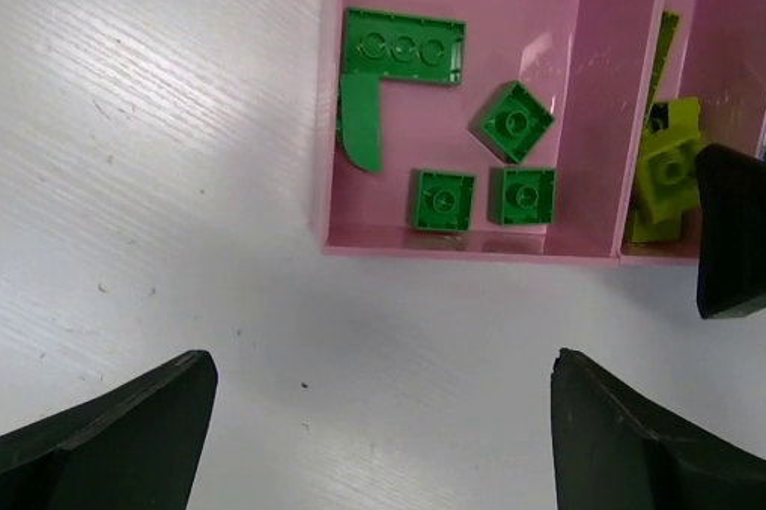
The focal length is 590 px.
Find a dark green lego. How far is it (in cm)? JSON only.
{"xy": [522, 191], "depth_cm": 34.3}
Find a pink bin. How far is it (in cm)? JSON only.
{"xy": [559, 9], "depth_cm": 32.8}
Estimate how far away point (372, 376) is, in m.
0.36
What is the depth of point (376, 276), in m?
0.35
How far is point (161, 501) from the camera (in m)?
0.12
